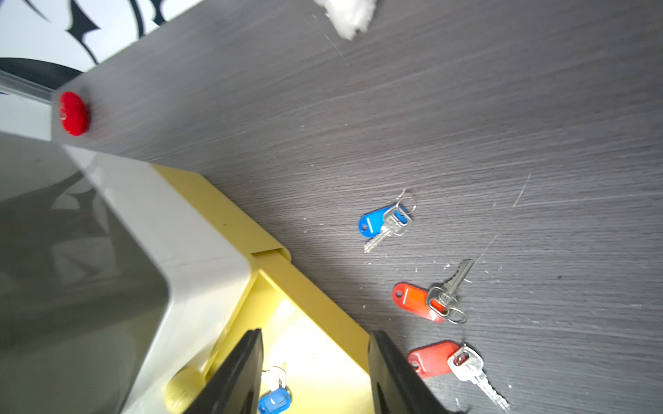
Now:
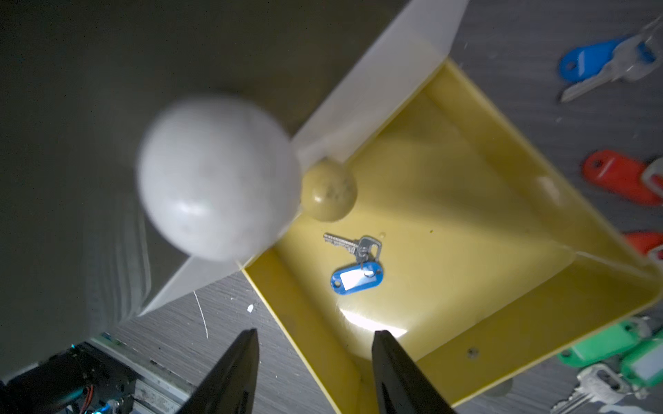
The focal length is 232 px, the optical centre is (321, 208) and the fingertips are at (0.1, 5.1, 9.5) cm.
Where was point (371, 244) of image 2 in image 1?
[278, 372]
